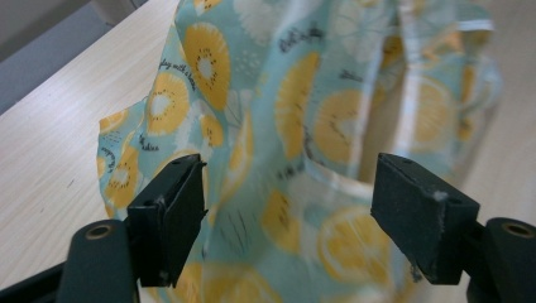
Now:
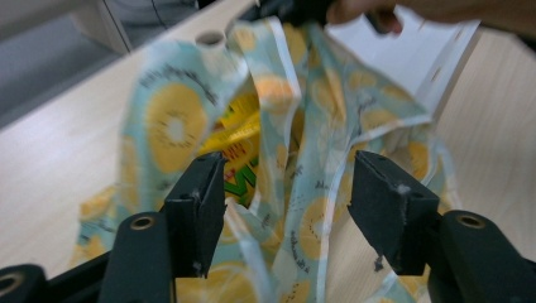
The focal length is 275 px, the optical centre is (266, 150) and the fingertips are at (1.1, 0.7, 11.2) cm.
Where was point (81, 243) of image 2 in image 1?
[102, 155]
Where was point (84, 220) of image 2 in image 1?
[102, 134]
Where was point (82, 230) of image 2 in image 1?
[102, 143]
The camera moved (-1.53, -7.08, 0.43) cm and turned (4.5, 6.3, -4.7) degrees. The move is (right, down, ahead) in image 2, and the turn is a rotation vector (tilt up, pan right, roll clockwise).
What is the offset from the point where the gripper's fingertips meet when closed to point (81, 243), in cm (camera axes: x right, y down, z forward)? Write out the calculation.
Same point in image 1: (102, 155)
Lens distortion: small
Without the rotation = (102, 155) rotated by (-4.5, -6.3, 4.7) degrees = (57, 162)
Shift in y = 162 - 243 = -81 px
Pixels from centre = 162 - 150 = 12 px
Depth = (focal length * move down - pixels from centre * move ahead) / shift = (275 * (-7.08) - 12 * 0.43) / (-81) = (-1947 - 5.16) / (-81) = -1952.16 / (-81) = 24.1 cm
Right of the camera: about -16.4 cm
Down from the camera: about 8.2 cm
From the fingertips = (right, down, depth) - fingertips = (-16.4, 8.2, 24.1) - (1.1, 0.7, 11.2) = (-17.5, 7.5, 12.9) cm
Between the fingers? no
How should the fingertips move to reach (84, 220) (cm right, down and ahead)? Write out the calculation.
Same point in image 1: (102, 134)
Lens distortion: small
Without the rotation = (102, 134) rotated by (-4.5, -6.3, 4.7) degrees = (60, 140)
Shift in y = 140 - 220 = -80 px
Pixels from centre = 140 - 150 = -10 px
Depth = (focal length * move down - pixels from centre * move ahead) / shift = (275 * (-7.08) - (-10) * 0.43) / (-80) = (-1947 - (-4.3)) / (-80) = -1942.7 / (-80) = 24.3 cm
Right of the camera: about -16.3 cm
Down from the camera: about 6.2 cm
From the fingertips = (right, down, depth) - fingertips = (-16.3, 6.2, 24.3) - (1.1, 0.7, 11.2) = (-17.4, 5.5, 13.1) cm
Between the fingers? no
